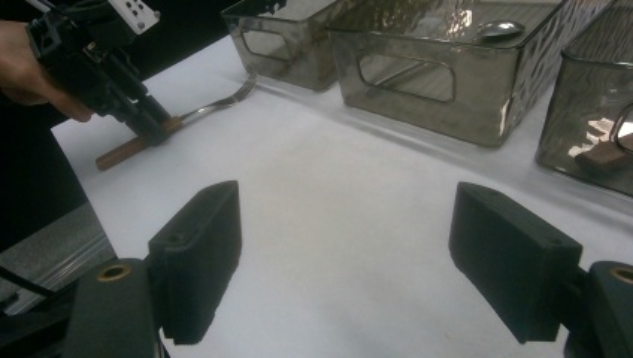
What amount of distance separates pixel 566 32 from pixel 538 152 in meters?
0.098

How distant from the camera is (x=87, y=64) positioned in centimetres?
27.4

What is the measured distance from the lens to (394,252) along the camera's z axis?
0.196m

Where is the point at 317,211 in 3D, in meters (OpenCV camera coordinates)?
(0.001, 0.023, 0.234)

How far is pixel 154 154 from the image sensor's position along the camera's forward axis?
0.341 meters

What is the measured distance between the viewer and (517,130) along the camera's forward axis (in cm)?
24.0

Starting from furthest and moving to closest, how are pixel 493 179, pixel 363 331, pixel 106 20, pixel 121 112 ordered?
pixel 121 112
pixel 106 20
pixel 493 179
pixel 363 331

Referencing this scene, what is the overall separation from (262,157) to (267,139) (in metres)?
0.026

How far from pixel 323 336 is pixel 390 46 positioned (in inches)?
7.71

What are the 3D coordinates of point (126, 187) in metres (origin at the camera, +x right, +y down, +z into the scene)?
(-0.183, 0.008, 0.312)

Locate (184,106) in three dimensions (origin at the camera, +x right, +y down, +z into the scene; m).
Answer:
(-0.164, -0.090, 0.404)

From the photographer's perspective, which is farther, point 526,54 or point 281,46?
point 281,46

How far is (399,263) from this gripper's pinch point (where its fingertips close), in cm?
9.8

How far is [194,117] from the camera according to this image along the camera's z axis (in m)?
0.378

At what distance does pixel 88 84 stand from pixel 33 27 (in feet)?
0.172

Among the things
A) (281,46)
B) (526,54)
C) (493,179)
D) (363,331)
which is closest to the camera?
(363,331)

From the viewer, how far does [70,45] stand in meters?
0.266

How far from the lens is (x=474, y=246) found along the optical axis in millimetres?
89

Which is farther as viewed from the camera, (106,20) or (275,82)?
(275,82)

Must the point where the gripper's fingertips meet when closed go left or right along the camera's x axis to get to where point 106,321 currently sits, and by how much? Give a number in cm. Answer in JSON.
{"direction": "left", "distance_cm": 4.1}

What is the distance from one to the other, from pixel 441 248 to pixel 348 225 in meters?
0.059

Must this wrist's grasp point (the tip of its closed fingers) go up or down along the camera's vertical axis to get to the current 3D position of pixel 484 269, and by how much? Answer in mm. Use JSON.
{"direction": "down", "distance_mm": 17}

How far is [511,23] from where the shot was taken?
33.5 centimetres

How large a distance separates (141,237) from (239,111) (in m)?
0.171

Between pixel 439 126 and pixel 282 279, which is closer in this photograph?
pixel 282 279

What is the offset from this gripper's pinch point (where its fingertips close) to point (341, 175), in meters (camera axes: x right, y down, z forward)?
(0.011, -0.009, 0.141)

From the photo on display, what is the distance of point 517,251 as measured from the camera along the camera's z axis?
0.237 ft
